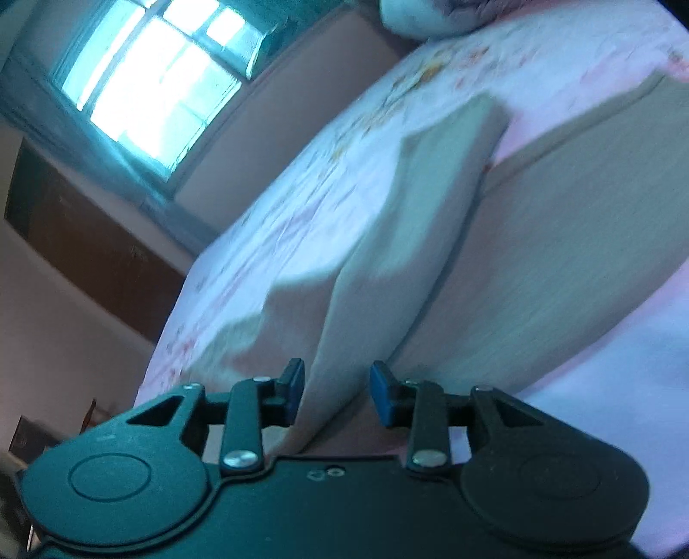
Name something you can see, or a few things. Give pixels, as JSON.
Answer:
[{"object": "bed", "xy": [301, 193]}, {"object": "pants", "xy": [430, 224]}]

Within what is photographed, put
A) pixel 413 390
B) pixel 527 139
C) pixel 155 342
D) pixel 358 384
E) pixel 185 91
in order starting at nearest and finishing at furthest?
pixel 413 390 → pixel 358 384 → pixel 527 139 → pixel 185 91 → pixel 155 342

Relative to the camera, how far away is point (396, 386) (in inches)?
4.01

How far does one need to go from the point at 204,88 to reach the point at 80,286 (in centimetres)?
173.9

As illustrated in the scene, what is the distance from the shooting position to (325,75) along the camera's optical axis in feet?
4.369

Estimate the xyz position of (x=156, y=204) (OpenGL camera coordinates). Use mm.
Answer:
(-1020, 512, -1533)

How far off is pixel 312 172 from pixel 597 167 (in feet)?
2.105

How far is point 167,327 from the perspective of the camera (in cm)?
102.2

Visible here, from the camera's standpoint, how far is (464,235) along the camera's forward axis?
0.671ft

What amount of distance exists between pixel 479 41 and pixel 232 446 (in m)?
0.758

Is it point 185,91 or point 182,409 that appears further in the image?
point 185,91

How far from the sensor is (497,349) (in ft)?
0.459

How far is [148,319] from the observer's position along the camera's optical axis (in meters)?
2.099

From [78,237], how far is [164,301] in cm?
83.2

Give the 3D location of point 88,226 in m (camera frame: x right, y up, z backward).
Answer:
(-1.700, 0.473, -1.645)

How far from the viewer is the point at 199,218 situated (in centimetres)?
171.8

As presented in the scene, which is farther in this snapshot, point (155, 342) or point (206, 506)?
point (155, 342)

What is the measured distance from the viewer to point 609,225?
0.120m
